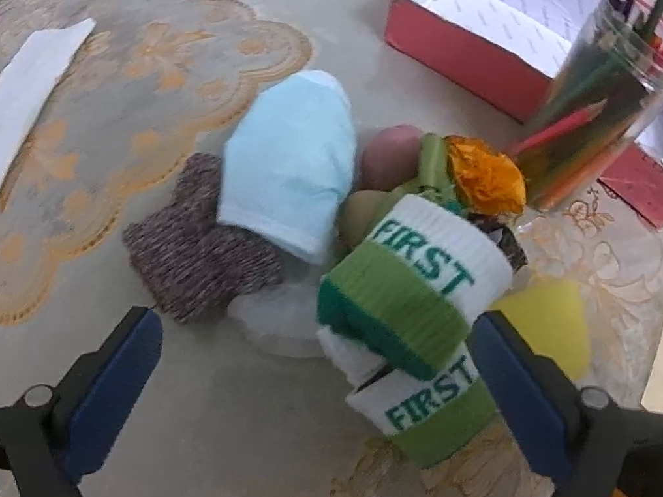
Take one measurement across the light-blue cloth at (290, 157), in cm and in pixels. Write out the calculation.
Actual span ≈ 6.2 cm
Edges: (230, 137), (353, 179)
Apparent span = √((353 − 230)² + (179 − 137)²) = 130 px
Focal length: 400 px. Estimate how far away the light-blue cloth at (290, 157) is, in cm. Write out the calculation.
Depth = focal length × actual span / apparent span = 400 × 6.2 / 130 = 19.1 cm
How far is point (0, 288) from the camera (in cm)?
18.4
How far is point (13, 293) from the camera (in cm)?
18.4
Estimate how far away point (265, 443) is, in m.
0.163
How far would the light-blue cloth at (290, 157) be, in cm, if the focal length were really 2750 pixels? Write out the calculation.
Depth = focal length × actual span / apparent span = 2750 × 6.2 / 130 = 131.2 cm
